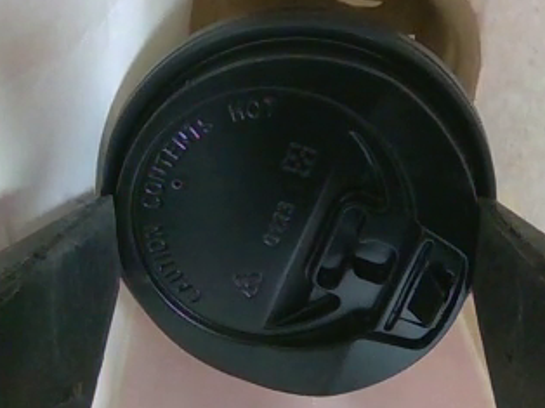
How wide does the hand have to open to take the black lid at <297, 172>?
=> The black lid at <297, 172> has a width of 7.9 cm.
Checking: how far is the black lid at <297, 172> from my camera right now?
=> The distance between the lens and the black lid at <297, 172> is 14.1 cm.
